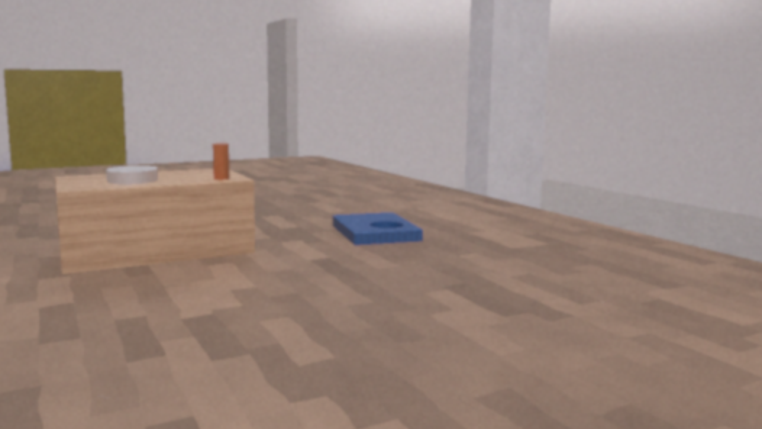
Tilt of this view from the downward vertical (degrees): 79°
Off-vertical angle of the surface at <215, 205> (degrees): 0°
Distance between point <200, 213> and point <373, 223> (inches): 4.9 inches
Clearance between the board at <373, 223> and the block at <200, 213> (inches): 2.5 inches
